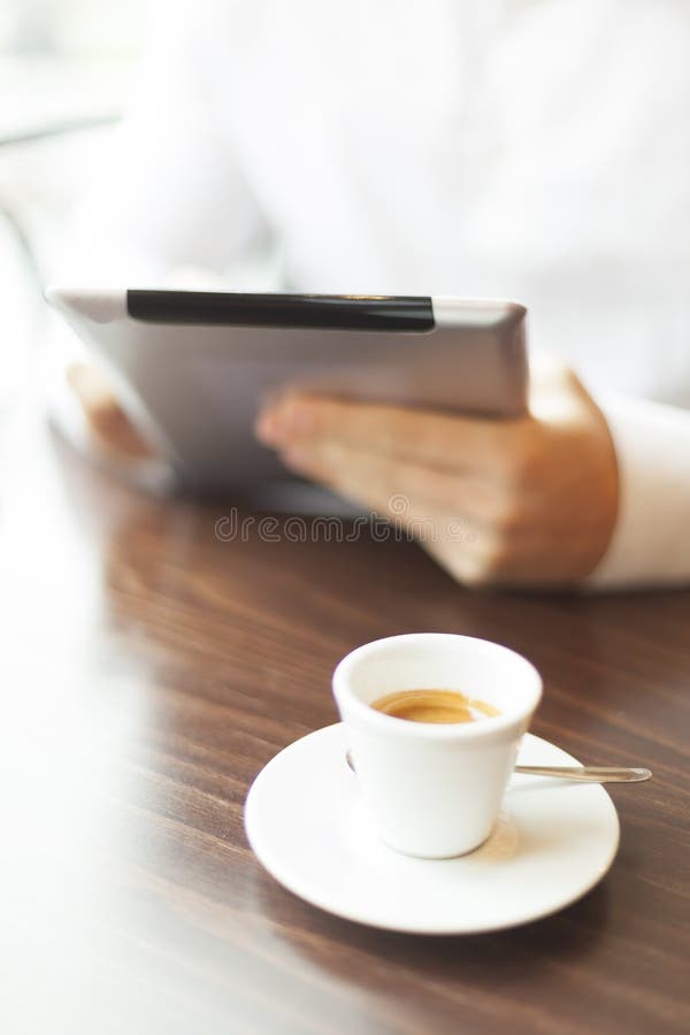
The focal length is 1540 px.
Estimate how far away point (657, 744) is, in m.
0.55
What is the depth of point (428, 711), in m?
0.49
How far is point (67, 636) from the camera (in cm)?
63.2
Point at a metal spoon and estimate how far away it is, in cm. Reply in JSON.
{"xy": [575, 772], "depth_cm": 49.8}
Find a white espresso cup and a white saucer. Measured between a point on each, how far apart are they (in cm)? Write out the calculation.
White espresso cup: at (435, 757), depth ≈ 45.2 cm
White saucer: at (411, 889), depth ≈ 45.0 cm
Difference across the image ≈ 3.9 cm
Depth difference = 45.2 − 45.0 = 0.2 cm
Distance = √(difference across the image² + depth difference²) = √(3.9² + 0.2²) = 3.9 cm
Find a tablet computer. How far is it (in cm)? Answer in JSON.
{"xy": [288, 349], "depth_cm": 63.4}
